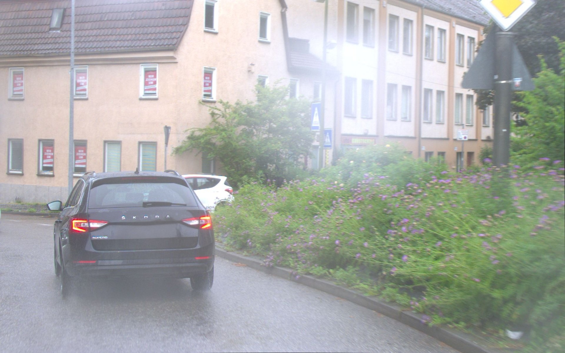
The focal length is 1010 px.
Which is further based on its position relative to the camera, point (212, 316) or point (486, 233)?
point (212, 316)

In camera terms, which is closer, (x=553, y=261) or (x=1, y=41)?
(x=553, y=261)

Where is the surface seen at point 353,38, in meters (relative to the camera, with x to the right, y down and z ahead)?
(3.63, -6.65, 50.05)

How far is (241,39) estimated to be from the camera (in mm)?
41610

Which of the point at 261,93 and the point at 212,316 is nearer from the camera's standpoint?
the point at 212,316

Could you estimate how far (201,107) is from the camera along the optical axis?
130 feet

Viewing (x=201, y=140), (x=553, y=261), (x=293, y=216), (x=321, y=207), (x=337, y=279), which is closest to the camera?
(x=553, y=261)

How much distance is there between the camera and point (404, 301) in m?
9.85

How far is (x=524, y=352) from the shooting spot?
23.5 feet

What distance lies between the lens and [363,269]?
1148cm

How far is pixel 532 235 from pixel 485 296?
697mm

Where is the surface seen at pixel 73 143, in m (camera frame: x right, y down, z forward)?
(-8.62, -1.20, 41.87)

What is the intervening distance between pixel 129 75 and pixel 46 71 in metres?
4.65

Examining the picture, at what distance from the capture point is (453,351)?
8.13 metres

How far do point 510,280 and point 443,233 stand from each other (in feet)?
4.71

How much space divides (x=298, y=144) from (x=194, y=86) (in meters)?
4.71

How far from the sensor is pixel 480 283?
770 cm

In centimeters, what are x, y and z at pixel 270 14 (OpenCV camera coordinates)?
(-44, -678, 4356)

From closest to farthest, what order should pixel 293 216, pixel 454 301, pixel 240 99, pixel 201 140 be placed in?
pixel 454 301 → pixel 293 216 → pixel 201 140 → pixel 240 99

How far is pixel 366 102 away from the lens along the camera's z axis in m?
51.6

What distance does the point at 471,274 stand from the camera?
8406mm

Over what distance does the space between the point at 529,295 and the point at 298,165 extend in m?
32.9

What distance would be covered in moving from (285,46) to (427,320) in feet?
119
